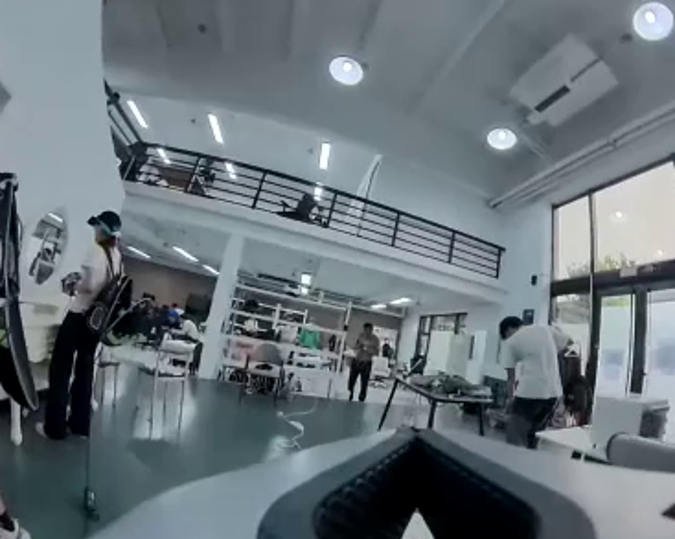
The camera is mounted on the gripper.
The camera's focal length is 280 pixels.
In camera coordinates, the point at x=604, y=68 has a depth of 203.4 cm.
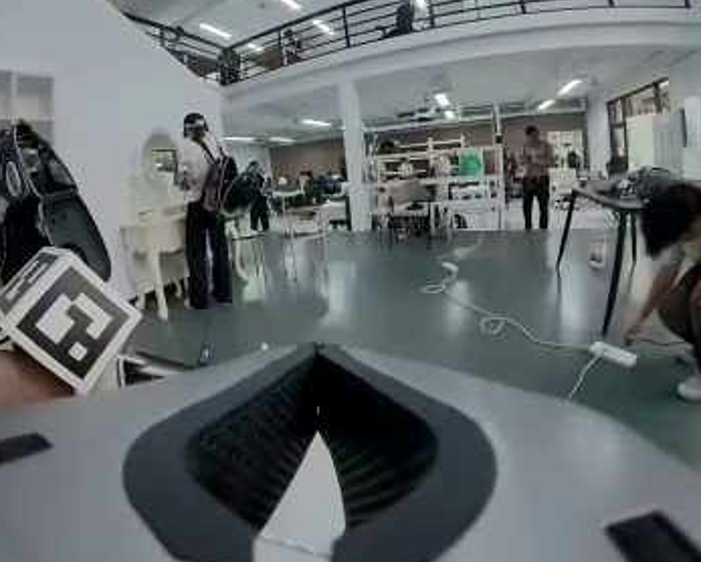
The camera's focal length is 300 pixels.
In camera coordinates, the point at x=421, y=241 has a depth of 364.2 cm.
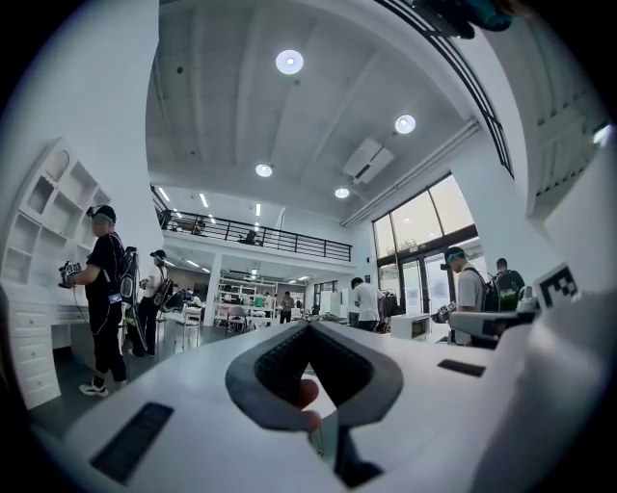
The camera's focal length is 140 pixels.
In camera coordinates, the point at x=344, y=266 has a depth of 527.8 cm.
